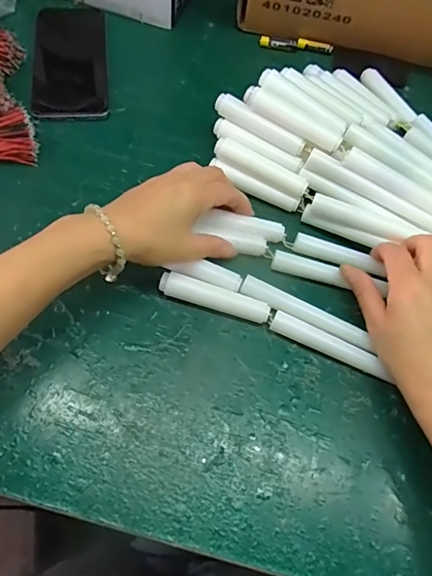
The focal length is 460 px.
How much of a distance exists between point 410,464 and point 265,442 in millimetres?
109

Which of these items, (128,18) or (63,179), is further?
(128,18)

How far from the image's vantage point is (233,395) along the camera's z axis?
0.343 meters

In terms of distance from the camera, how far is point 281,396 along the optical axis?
0.347 metres

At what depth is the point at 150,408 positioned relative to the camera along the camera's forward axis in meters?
0.335

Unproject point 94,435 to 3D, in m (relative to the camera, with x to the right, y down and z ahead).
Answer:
(-0.086, 0.105, 0.324)

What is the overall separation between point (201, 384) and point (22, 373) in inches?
5.23

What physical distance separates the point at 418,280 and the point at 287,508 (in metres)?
0.186

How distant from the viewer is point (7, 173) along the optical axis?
1.344 feet

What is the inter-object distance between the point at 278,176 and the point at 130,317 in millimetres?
179

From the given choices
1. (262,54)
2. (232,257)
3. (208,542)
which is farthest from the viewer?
(262,54)

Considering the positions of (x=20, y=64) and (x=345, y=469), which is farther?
(x=20, y=64)

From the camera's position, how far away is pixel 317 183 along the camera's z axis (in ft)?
1.320

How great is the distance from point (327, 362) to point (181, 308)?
12.5 centimetres

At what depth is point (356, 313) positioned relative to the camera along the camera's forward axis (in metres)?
0.376

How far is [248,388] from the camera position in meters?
0.347

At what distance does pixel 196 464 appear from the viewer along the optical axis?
0.320 metres

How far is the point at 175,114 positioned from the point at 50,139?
0.125 m

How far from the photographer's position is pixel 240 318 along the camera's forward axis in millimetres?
370

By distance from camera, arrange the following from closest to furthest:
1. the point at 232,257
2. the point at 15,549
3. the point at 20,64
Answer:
the point at 232,257 < the point at 20,64 < the point at 15,549

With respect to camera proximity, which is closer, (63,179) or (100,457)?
(100,457)

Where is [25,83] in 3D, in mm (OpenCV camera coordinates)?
(-189, -202, 452)

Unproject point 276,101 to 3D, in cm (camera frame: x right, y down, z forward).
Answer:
(5.2, -16.1, 39.5)
